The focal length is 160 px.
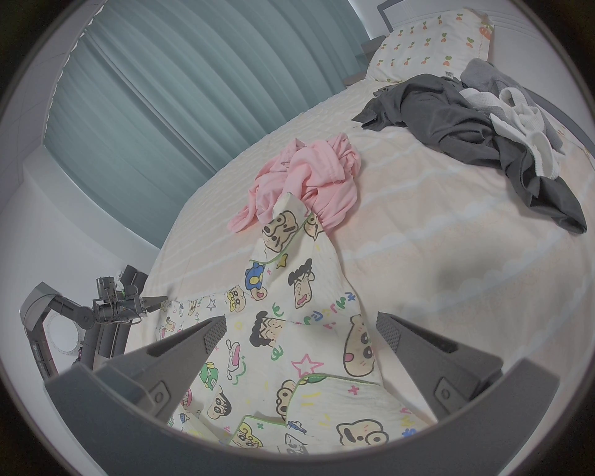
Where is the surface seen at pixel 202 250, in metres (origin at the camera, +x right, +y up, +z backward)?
(-0.281, -0.036, -0.436)

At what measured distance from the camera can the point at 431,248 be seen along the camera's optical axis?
0.133 meters

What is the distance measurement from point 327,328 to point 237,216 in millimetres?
313

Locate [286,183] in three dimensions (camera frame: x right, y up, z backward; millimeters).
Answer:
(-15, 81, -233)

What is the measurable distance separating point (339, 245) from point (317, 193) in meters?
0.079

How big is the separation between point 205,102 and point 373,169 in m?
1.385

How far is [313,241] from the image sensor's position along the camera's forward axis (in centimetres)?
18.7

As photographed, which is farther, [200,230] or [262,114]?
[262,114]

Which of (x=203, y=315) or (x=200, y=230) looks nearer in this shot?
(x=203, y=315)

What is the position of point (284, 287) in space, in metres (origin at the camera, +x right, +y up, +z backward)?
(-0.015, -0.061, -0.196)

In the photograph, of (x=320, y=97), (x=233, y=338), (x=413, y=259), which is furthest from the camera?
(x=320, y=97)

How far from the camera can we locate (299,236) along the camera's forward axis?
197mm

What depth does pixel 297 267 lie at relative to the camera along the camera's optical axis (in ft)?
0.631

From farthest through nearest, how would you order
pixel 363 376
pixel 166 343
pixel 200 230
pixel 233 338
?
pixel 200 230
pixel 233 338
pixel 363 376
pixel 166 343

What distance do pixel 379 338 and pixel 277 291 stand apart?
13.1cm

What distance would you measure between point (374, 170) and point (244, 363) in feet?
1.112

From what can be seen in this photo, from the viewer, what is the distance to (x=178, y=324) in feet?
0.963

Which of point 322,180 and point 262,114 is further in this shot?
point 262,114

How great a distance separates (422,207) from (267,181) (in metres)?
0.251

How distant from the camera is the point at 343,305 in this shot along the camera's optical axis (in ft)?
0.446

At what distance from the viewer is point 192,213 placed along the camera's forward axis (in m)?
0.809

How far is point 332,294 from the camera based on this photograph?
14.8 centimetres

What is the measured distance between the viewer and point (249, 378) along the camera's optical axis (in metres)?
0.150
